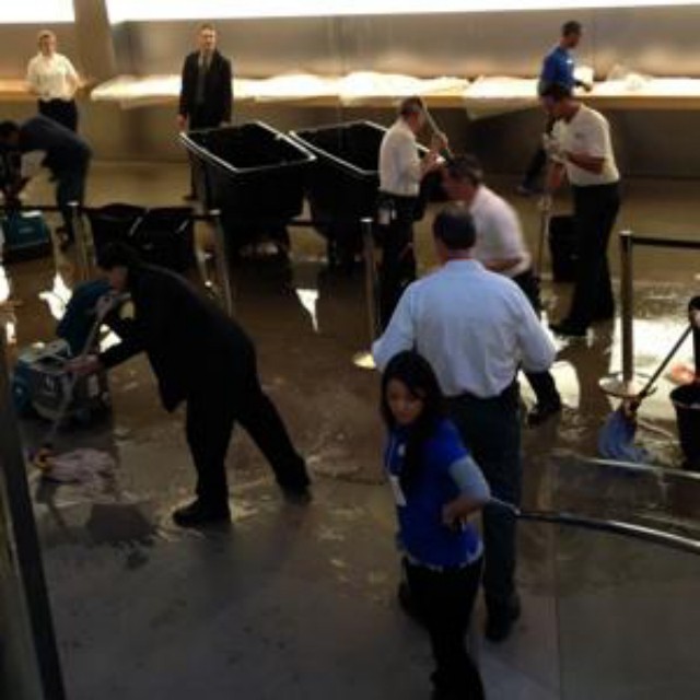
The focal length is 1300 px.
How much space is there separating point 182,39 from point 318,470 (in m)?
8.42

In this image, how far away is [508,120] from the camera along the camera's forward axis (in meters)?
12.8

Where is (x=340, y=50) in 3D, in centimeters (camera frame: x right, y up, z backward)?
(-10, 306, -1332)

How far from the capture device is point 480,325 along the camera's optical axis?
4734 millimetres

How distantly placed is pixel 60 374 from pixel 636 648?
11.9 ft

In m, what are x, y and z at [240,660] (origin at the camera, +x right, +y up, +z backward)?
(-0.44, -1.25, -5.24)

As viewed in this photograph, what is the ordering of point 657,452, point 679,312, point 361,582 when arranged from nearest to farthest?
1. point 361,582
2. point 657,452
3. point 679,312

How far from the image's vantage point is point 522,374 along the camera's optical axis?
769 cm

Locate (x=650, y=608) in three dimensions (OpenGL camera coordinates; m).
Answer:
(1.14, -0.98, -4.93)

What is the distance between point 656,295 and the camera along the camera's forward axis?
900 centimetres

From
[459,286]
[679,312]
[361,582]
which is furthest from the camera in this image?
[679,312]

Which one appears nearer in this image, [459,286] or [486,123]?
[459,286]

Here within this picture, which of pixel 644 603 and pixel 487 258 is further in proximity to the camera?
pixel 487 258

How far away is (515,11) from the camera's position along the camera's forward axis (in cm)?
1252

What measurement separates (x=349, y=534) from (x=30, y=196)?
322 inches

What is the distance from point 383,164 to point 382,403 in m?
4.65

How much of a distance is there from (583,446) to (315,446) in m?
1.44

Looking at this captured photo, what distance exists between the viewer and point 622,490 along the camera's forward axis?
18.4 ft

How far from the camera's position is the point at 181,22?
1395 cm

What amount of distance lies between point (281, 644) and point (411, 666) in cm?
56

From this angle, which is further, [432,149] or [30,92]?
[30,92]

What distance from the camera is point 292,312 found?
30.8 ft

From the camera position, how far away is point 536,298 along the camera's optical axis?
24.9 feet
